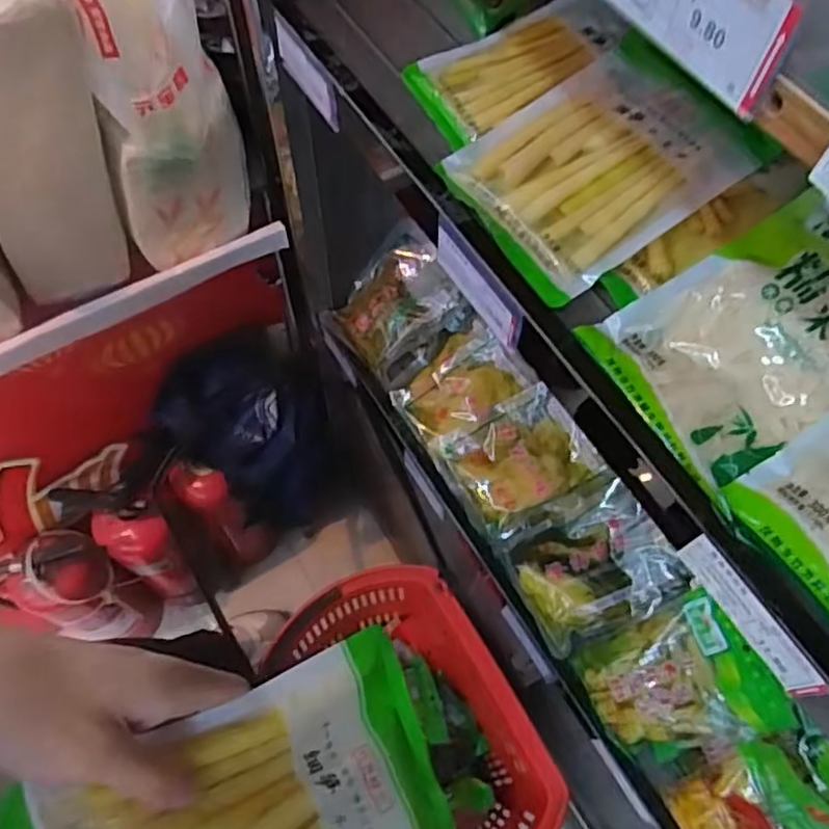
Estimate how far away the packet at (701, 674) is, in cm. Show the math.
Edge pixels: (605, 728), (756, 653)
Actual size ≈ 18.3 cm
Size in the image = sqrt((756 - 605)^2 + (728 - 653)^2) = 169 px
Focal length ≈ 680 px
Depth = focal length * actual size / size in the image = 680 * 18.3 / 169 = 73.6 cm
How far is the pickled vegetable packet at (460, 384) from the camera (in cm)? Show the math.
Edge pixels: (413, 426), (504, 349)
Actual size ≈ 16.5 cm
Size in the image = sqrt((504 - 413)^2 + (426 - 349)^2) = 119 px
Depth = focal length * actual size / size in the image = 680 * 16.5 / 119 = 94.3 cm
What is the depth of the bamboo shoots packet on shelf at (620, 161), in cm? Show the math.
Edge pixels: (506, 234), (699, 98)
Actual size ≈ 17.1 cm
Size in the image = sqrt((699 - 506)^2 + (234 - 98)^2) = 236 px
Depth = focal length * actual size / size in the image = 680 * 17.1 / 236 = 49.3 cm
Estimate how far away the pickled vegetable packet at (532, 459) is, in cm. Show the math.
Edge pixels: (463, 496), (574, 422)
Actual size ≈ 17.6 cm
Size in the image = sqrt((574 - 463)^2 + (496 - 422)^2) = 133 px
Depth = focal length * actual size / size in the image = 680 * 17.6 / 133 = 90.0 cm
